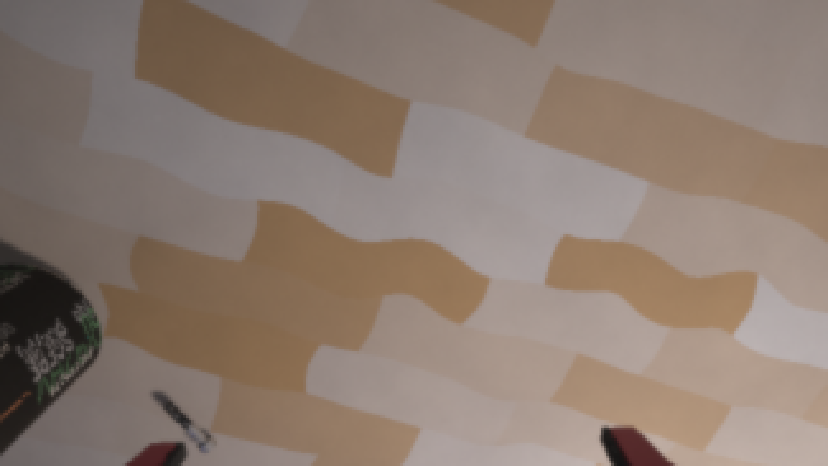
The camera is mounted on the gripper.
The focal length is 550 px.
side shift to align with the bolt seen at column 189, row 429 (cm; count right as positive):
-10
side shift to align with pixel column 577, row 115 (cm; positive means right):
7
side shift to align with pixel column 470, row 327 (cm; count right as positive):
3
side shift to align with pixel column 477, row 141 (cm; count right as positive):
3
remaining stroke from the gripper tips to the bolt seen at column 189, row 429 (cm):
10
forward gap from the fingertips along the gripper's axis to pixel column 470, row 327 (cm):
11
